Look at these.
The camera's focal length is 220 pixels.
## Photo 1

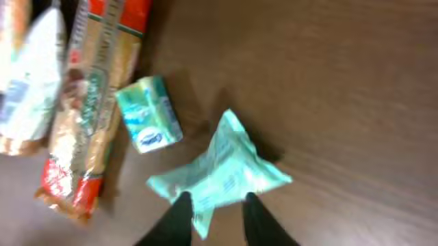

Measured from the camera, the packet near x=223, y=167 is 19.2 cm away.
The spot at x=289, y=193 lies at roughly 22.0 cm from the camera.
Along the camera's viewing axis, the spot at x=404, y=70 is 18.6 cm out.
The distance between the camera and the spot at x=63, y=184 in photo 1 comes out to 27.7 cm.
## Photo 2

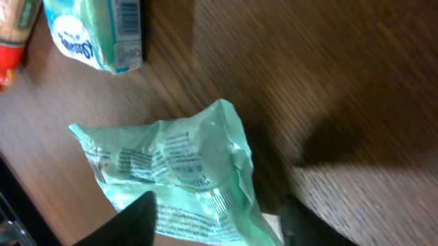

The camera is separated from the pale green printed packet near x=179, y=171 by 9.0 cm.
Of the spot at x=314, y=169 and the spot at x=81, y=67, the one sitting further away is the spot at x=81, y=67.
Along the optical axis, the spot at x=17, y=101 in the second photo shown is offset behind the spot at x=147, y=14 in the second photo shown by 11.1 cm.
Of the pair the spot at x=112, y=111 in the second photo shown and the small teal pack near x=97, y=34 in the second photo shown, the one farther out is the spot at x=112, y=111 in the second photo shown.
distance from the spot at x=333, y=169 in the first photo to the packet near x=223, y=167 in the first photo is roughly 10.5 cm
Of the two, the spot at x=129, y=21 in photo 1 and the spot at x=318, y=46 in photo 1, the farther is the spot at x=129, y=21 in photo 1.
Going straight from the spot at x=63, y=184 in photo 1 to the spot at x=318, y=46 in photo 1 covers 33.3 cm.
